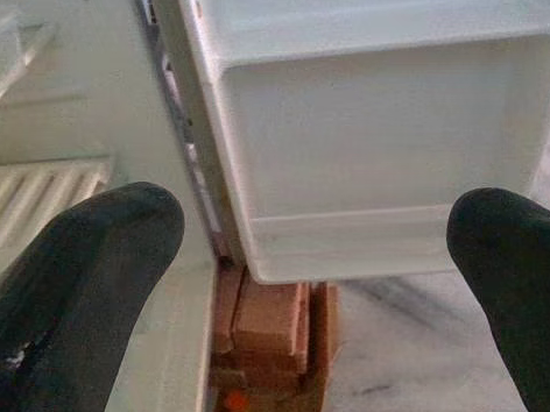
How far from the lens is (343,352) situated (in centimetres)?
91.7

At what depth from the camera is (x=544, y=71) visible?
1.469 feet

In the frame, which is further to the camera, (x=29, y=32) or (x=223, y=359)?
(x=223, y=359)

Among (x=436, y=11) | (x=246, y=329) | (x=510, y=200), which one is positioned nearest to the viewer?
(x=510, y=200)

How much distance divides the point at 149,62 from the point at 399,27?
10.15 inches

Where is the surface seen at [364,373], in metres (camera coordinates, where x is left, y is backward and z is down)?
(-0.164, -0.887, 0.308)

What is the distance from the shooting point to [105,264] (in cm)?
7.1

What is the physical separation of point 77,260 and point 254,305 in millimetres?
736

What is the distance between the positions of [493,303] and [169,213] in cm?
6.7

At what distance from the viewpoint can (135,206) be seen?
0.087 m

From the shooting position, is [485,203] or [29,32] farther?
[29,32]

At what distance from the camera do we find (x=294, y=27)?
0.460 meters

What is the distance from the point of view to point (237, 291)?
803 mm

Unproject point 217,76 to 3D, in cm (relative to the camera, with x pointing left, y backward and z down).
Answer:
(6.1, -49.2, -13.7)

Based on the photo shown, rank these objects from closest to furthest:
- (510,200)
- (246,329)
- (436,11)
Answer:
(510,200)
(436,11)
(246,329)

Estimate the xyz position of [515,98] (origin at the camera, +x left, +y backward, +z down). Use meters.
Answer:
(-0.255, -0.491, -0.114)

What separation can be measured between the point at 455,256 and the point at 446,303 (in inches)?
36.05

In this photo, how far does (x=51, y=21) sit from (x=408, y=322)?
0.793 m

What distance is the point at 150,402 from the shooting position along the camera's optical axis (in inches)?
25.34

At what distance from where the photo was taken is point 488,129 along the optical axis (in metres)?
0.526

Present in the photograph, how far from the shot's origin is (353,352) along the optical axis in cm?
91.4

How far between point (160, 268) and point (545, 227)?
0.073 m

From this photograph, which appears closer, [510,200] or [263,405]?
[510,200]
